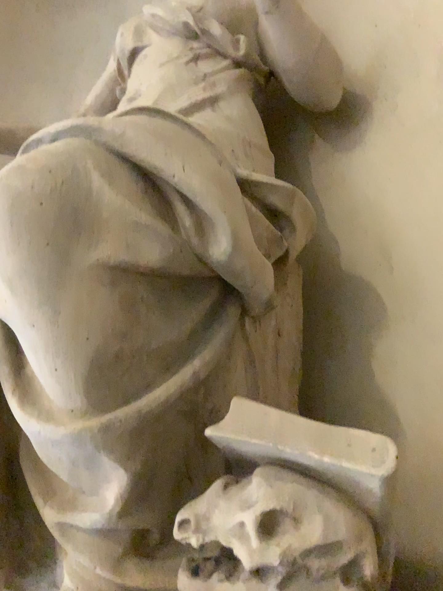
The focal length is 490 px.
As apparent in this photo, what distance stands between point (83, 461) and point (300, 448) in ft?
1.55

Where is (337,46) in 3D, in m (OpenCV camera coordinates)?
(0.52, -1.12, 2.22)

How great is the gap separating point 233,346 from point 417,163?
926mm

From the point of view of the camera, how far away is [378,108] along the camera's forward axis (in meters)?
1.91

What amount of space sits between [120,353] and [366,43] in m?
1.73

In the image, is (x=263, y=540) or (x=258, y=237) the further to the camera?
(x=258, y=237)

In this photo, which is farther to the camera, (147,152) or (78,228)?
(147,152)

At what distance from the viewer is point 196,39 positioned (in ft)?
6.17

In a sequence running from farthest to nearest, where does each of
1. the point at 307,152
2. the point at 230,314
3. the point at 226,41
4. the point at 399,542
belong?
the point at 307,152
the point at 226,41
the point at 399,542
the point at 230,314

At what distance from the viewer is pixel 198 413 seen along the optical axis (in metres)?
1.31

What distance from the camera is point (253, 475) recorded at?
3.38 feet

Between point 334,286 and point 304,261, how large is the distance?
161mm

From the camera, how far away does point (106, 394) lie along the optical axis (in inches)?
41.5

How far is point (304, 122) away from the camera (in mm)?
2254

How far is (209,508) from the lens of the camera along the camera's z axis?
1016 millimetres

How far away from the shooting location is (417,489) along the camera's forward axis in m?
1.47

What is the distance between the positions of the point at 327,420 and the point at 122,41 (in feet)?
5.80

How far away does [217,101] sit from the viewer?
1.73m

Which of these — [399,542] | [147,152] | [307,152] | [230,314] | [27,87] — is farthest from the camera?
[27,87]

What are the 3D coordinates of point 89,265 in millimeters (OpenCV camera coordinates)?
(-276, -59, 1023)

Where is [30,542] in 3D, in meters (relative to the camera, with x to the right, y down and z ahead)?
(-0.49, 0.63, 1.25)

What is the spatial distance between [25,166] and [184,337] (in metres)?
0.52

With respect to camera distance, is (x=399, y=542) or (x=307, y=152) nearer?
(x=399, y=542)
